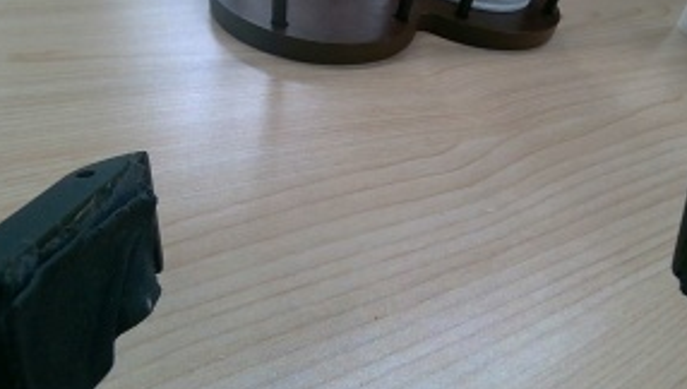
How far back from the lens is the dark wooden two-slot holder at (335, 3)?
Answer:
~0.258 metres.
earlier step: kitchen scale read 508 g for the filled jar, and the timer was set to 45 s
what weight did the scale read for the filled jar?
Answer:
508 g
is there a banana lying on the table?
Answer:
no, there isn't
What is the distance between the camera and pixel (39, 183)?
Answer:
~0.159 metres.
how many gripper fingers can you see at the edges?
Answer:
two
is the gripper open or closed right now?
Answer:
it's open
